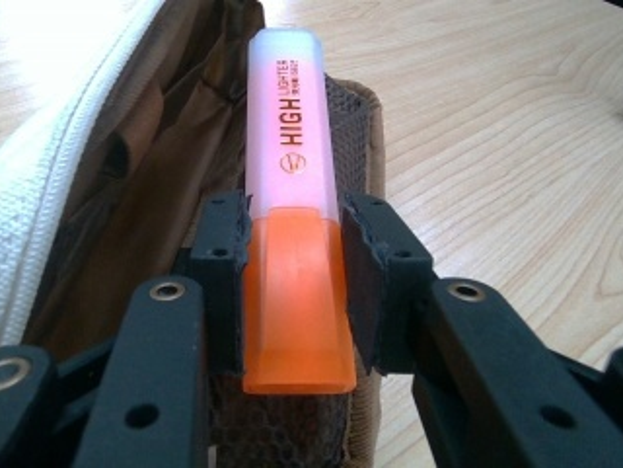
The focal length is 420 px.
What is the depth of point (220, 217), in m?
0.090
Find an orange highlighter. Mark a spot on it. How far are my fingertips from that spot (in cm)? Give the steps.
Where the fingertips would meet: pixel (304, 241), depth ≈ 11.2 cm
Orange highlighter: pixel (298, 363), depth ≈ 7.8 cm
Forward = object depth − fingertip depth = 7.8 − 11.2 = -3.4 cm
Right of the fingertips ≈ -0.4 cm
Down from the fingertips ≈ 2.2 cm
Distance = √(forward² + right² + down²) = √((-3.4)² + (-0.4)² + 2.2²) = 4.1 cm
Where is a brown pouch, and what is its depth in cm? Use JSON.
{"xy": [162, 158], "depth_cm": 22.3}
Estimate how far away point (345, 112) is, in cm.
20.0
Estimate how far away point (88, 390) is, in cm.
6.9
